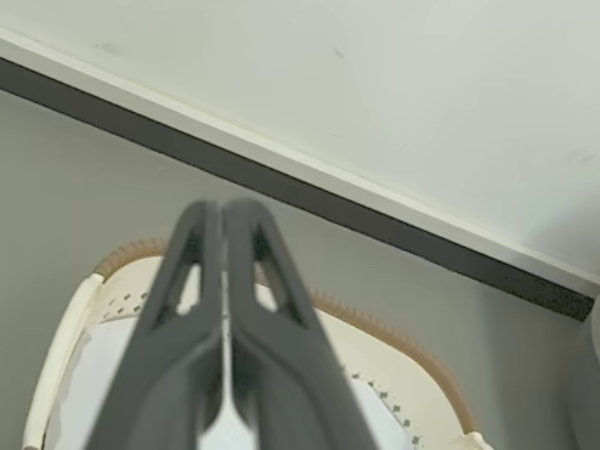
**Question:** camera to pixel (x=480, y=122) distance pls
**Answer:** 28.5 inches

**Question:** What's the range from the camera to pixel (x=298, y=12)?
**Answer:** 25.0 inches

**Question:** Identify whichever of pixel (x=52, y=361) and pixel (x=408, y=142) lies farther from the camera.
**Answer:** pixel (x=408, y=142)

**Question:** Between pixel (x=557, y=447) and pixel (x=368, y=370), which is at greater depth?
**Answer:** pixel (x=557, y=447)

